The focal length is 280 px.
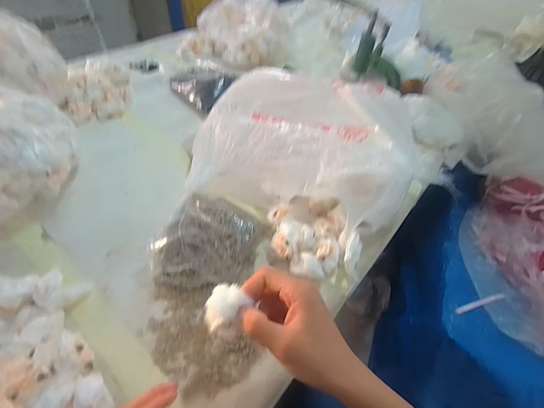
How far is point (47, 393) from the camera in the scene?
0.320 metres

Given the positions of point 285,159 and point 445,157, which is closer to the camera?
point 285,159

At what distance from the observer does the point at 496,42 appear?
3.918ft

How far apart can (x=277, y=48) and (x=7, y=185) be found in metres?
0.860

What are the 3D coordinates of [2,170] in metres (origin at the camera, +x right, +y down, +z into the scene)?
(-0.430, -0.053, 0.462)

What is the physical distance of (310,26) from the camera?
1.292 m

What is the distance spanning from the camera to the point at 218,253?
47.6 centimetres

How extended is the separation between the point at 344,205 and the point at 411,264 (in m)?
0.537

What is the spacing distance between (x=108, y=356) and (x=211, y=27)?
106.1 cm

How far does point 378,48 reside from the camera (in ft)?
2.275

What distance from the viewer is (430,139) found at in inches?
29.60

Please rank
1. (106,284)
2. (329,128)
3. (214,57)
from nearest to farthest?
(106,284) < (329,128) < (214,57)

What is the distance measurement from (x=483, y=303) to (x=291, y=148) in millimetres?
568

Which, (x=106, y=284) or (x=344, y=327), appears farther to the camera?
(x=344, y=327)

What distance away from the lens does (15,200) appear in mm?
483

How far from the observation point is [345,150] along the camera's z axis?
1.708ft

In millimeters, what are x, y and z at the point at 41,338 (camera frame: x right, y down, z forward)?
(-286, 167, 355)

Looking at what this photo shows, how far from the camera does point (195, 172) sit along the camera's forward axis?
0.546m

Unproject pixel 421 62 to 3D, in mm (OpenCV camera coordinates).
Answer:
(512, -482, 960)

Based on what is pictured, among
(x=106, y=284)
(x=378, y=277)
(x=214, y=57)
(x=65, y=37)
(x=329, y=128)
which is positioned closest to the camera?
(x=106, y=284)

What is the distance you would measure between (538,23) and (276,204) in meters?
1.498

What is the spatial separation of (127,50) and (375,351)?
1346 mm

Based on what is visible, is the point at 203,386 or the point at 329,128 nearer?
the point at 203,386
